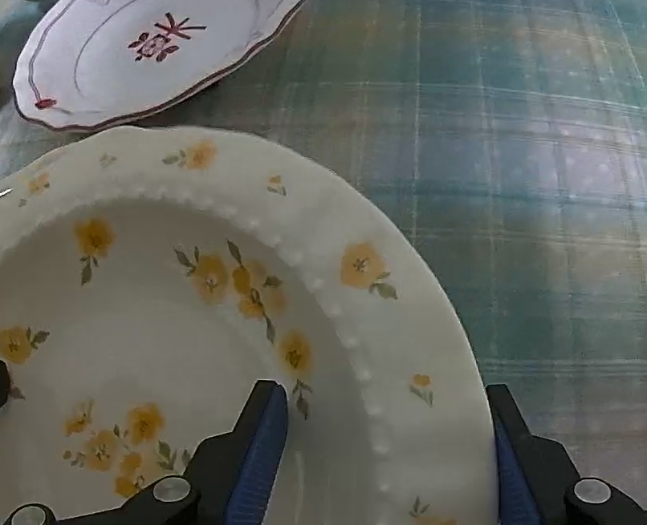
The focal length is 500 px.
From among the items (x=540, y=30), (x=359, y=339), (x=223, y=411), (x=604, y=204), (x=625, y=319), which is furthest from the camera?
(x=540, y=30)

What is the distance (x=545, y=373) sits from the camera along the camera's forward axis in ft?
0.52

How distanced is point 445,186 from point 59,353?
160 millimetres

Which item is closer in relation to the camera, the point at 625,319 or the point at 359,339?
the point at 359,339

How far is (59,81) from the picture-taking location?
239mm

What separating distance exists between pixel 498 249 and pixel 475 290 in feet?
0.07

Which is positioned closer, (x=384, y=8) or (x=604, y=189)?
(x=604, y=189)

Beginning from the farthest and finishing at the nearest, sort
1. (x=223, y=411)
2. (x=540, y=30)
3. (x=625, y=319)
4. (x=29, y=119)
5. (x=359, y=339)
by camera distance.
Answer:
(x=540, y=30), (x=29, y=119), (x=625, y=319), (x=223, y=411), (x=359, y=339)

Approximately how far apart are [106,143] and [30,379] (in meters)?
0.09

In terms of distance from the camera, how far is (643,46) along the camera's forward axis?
0.22 meters

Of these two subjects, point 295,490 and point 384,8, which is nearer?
point 295,490

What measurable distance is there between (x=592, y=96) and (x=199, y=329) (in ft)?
0.68

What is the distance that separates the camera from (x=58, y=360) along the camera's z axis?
0.493 ft

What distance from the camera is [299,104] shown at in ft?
0.74

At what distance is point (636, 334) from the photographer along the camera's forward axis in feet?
0.52

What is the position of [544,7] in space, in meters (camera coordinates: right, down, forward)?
(0.125, -0.151, 0.240)

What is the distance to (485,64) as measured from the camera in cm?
22.4

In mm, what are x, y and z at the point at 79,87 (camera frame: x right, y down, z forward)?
(-141, -98, 245)

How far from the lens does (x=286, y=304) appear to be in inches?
4.98

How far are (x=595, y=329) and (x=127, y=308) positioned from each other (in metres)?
0.17

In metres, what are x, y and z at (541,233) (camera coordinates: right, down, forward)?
(0.086, -0.012, 0.182)

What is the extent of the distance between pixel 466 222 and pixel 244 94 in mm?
126

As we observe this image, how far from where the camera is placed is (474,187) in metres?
0.19
